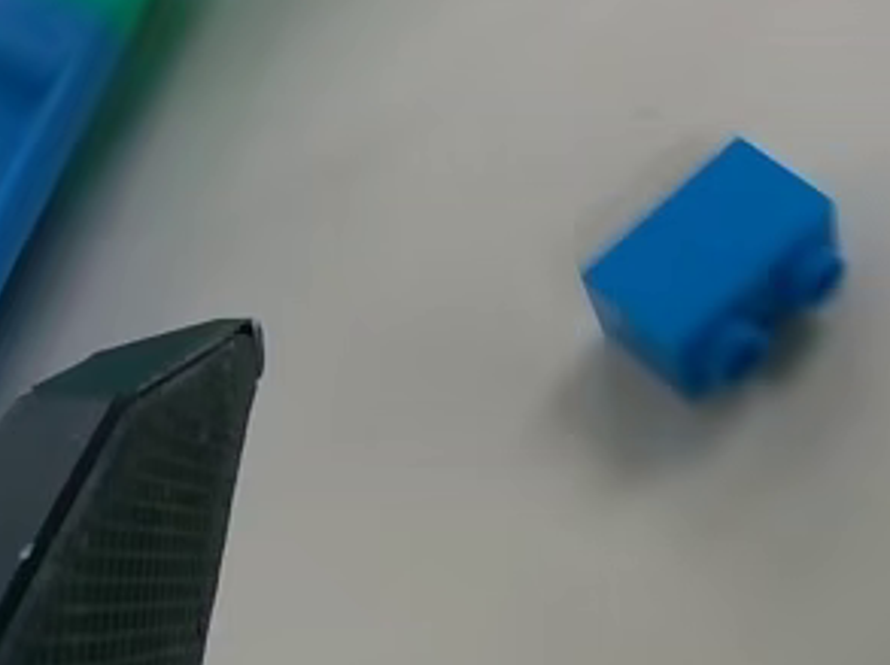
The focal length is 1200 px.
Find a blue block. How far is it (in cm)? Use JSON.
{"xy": [709, 262], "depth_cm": 17.0}
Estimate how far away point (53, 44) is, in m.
0.228
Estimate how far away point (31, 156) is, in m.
0.219
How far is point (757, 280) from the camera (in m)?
0.167
